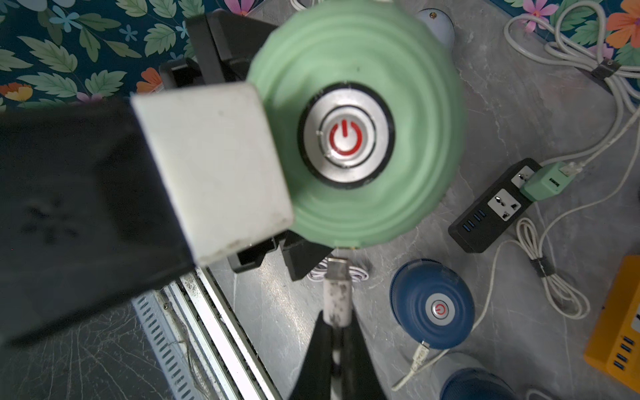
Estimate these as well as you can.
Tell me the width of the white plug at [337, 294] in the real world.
0.4in.
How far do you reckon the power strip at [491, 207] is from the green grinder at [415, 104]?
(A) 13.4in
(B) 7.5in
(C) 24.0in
A
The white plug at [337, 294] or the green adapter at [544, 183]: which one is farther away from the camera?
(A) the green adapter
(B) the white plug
A
